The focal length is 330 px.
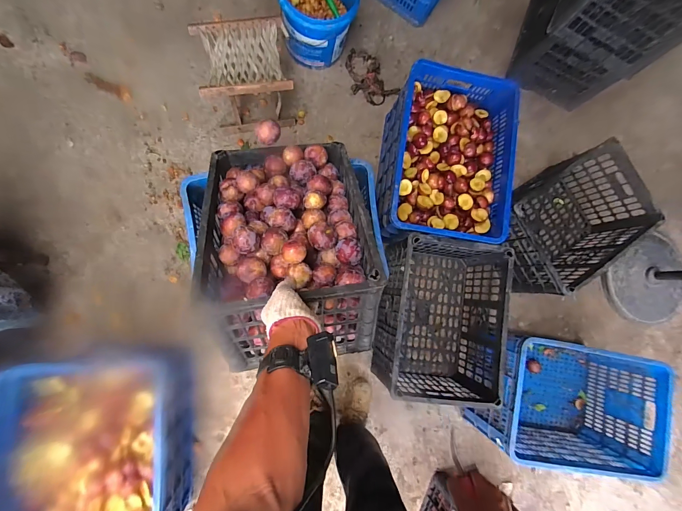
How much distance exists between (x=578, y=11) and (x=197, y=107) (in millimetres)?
1333

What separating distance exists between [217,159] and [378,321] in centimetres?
77.4

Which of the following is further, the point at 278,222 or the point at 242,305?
the point at 278,222

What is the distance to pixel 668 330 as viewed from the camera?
152.1 centimetres

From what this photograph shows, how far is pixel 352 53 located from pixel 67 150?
1.134m

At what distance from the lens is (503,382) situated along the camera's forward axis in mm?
1017

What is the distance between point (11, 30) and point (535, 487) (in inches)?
103.33

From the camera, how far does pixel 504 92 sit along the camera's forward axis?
3.598ft

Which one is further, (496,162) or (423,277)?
(423,277)

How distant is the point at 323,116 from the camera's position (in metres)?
1.315

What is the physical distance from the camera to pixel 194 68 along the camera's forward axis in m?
1.266

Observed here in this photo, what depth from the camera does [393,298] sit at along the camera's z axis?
1081 millimetres

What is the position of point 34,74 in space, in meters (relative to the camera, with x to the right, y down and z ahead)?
(-1.111, -0.656, 1.186)

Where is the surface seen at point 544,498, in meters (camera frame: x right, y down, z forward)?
(0.816, 0.974, 1.313)

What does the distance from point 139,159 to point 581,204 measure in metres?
1.774

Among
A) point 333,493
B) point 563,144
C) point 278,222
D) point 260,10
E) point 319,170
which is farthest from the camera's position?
point 563,144

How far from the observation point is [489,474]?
1.248 m

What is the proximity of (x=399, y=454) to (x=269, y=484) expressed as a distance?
110.8cm

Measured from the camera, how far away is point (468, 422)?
122.2 cm

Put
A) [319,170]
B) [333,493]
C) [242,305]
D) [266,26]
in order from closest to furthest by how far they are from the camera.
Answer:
[242,305] < [319,170] < [266,26] < [333,493]

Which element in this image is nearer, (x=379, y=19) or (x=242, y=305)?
(x=242, y=305)

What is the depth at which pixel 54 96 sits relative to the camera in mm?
1192

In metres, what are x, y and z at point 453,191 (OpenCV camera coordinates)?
(0.384, -0.219, 1.119)
